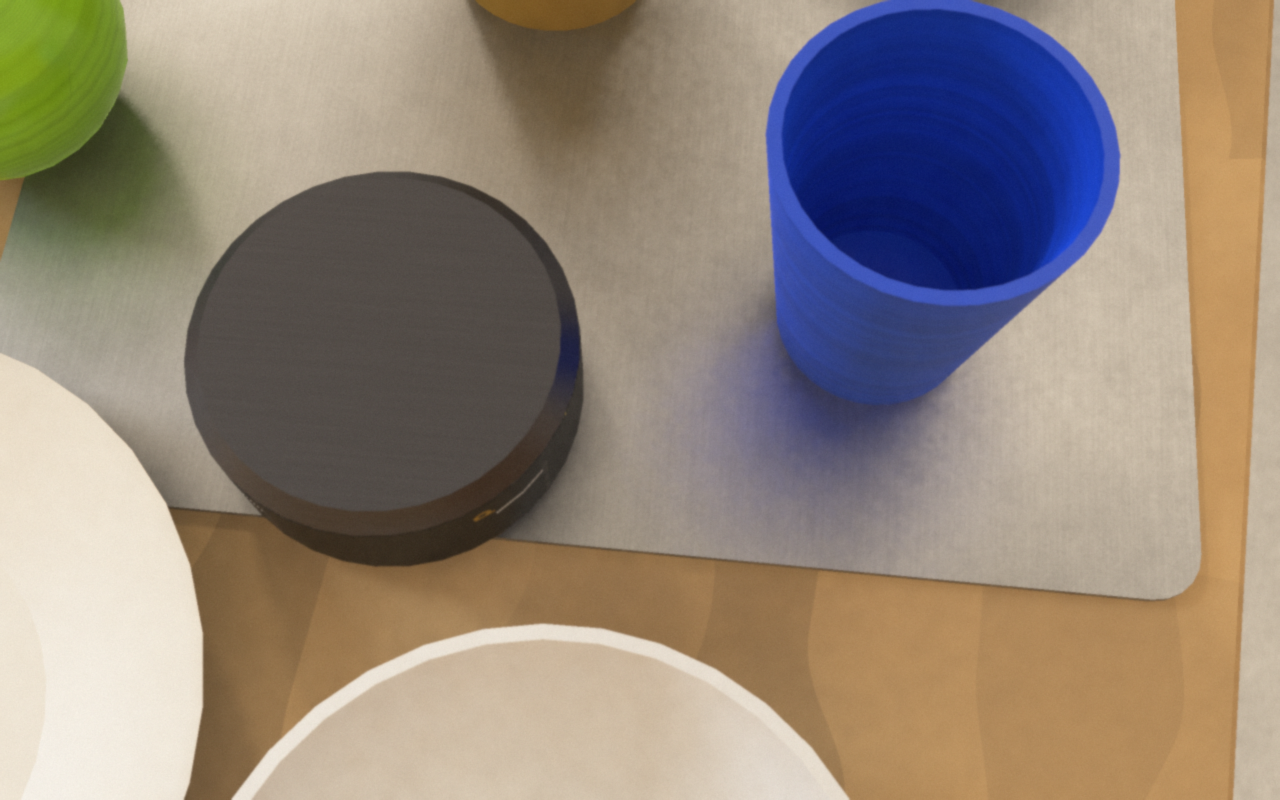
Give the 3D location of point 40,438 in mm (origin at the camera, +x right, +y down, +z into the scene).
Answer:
(-133, 9, 309)

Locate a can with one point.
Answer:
(388, 367)

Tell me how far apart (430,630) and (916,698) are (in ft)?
0.358

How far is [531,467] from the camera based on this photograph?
293 mm

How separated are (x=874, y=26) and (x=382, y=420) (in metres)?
0.128

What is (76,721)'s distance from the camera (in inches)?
11.60

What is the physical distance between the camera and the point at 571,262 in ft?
1.123

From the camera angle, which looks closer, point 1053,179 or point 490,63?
point 1053,179

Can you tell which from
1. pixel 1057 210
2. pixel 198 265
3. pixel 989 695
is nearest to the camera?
pixel 1057 210

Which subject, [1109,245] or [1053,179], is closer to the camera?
[1053,179]

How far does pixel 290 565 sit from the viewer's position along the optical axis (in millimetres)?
317

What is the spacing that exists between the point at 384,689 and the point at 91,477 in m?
0.086

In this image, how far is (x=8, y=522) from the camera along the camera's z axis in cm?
31.0

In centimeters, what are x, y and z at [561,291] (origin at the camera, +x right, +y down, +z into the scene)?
(-1.7, -2.4, 30.3)

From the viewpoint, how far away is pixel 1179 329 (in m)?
0.338

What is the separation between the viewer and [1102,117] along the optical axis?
26.7 cm

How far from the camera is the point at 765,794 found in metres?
0.281

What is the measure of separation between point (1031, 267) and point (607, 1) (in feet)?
0.444
